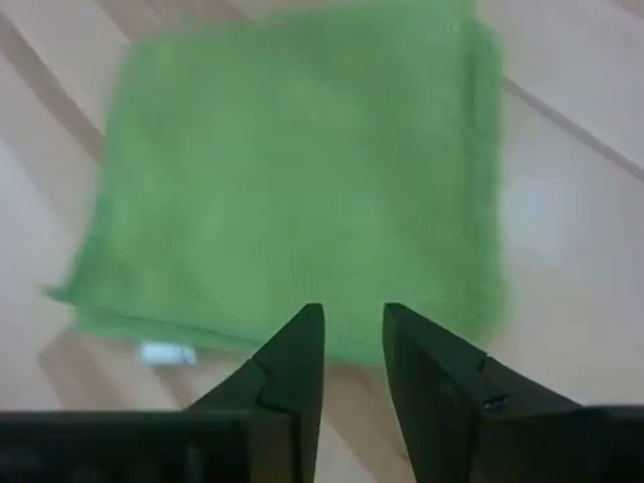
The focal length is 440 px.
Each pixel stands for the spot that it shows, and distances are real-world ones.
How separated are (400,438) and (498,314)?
5.2 centimetres

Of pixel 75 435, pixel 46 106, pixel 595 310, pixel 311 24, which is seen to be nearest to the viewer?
pixel 75 435

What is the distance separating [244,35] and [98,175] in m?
0.097

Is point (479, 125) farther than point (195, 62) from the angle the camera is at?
No

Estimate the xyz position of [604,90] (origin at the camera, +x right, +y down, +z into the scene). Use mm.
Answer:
(99, -53, 153)

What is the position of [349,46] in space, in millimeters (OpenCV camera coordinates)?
(12, -84, 186)

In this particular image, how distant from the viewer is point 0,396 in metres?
0.191

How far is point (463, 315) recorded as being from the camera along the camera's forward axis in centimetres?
14.8

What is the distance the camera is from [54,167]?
0.216m

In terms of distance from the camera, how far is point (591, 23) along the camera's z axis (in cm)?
16.1

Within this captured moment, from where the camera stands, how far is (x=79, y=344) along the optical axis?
0.186 metres

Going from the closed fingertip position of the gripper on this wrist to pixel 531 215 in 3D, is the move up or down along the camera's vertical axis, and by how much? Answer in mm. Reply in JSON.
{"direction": "up", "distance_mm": 28}

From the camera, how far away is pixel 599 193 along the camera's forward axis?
0.146 meters

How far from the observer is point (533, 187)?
15.2cm

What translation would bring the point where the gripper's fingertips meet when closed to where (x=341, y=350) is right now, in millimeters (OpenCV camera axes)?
(-1, 20, 47)

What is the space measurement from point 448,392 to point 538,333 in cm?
8.6

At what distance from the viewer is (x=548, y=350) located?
0.139 m

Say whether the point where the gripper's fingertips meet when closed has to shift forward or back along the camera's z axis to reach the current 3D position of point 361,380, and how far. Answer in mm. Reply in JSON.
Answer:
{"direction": "forward", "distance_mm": 42}

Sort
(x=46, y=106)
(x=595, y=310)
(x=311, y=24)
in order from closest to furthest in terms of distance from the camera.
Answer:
(x=595, y=310)
(x=311, y=24)
(x=46, y=106)

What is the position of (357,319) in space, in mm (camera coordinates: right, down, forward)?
(13, 28, 157)

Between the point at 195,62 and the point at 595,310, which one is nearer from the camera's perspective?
the point at 595,310

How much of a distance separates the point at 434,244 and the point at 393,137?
4.6 centimetres

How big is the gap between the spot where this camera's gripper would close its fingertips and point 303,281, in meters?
0.059

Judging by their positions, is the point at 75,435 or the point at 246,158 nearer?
the point at 75,435

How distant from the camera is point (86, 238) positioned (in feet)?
0.654

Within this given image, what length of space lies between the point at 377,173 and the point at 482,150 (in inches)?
1.53
